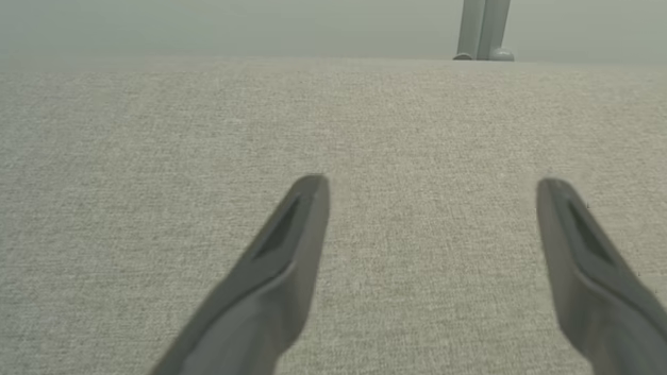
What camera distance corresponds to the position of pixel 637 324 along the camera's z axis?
0.067 metres

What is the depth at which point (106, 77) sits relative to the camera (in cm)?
37.1

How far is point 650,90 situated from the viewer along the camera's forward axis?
366mm

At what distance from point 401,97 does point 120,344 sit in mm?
224

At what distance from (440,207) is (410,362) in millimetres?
86

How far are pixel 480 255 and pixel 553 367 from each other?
0.188 feet

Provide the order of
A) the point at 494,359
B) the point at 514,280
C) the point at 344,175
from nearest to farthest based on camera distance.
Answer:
the point at 494,359
the point at 514,280
the point at 344,175

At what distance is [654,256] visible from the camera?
0.722 ft

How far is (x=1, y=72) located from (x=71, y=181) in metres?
0.169

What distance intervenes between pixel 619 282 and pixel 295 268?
49 millimetres

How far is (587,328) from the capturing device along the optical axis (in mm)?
77

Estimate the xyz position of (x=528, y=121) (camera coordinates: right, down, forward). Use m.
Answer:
(0.123, -0.042, 0.315)

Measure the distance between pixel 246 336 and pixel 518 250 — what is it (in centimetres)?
17.9

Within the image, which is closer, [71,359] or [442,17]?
[71,359]

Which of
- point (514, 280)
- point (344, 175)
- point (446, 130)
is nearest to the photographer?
point (514, 280)

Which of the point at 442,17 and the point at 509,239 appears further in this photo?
the point at 442,17

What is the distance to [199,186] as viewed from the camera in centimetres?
26.5

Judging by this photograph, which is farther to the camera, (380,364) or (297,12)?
(297,12)

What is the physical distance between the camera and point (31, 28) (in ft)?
2.276

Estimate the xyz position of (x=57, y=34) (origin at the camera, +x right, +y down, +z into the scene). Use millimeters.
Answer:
(-344, -194, 699)

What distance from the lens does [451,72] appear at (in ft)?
1.288

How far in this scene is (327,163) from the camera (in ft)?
0.917

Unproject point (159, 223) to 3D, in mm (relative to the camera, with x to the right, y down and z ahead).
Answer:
(-76, 16, 245)
